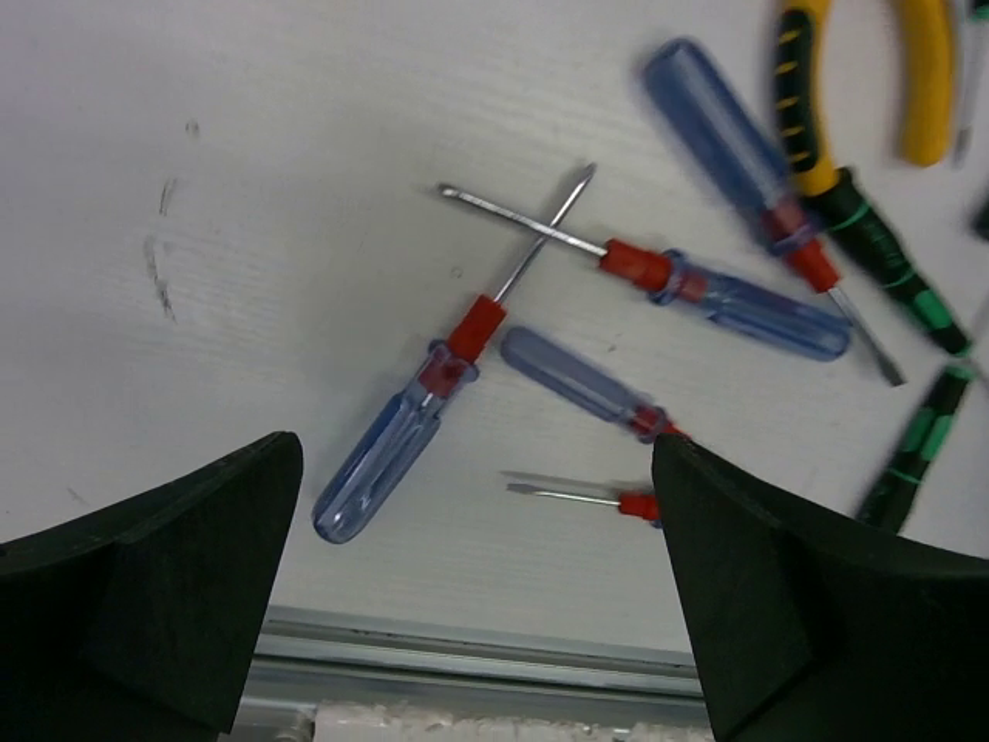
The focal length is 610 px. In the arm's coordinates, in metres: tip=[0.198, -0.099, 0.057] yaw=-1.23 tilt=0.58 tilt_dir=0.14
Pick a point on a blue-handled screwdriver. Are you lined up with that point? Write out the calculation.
Blue-handled screwdriver: pixel (404, 428)
Where the gripper would land: (459, 374)
Offset right in the image ≈ -0.019 m
Offset up in the image ≈ -0.019 m
Image right, in the arm's axes = (cos(yaw), sin(yaw)) = (cos(-1.23), sin(-1.23)) = (0.334, -0.942)
Image up, in the arm's axes = (-sin(yaw), cos(yaw)) = (0.942, 0.334)
Move = offset right × image right + offset up × image up = -0.019 × (0.334, -0.942) + (-0.019) × (0.942, 0.334) = (-0.024, 0.012) m
Goal = tip + move = (0.198, -0.099) + (-0.024, 0.012) = (0.174, -0.087) m
Distance to move = √((-0.024)² + 0.012²) = 0.027 m
Lined up (within 0.02 m)? 0.027 ≥ 0.02, so no
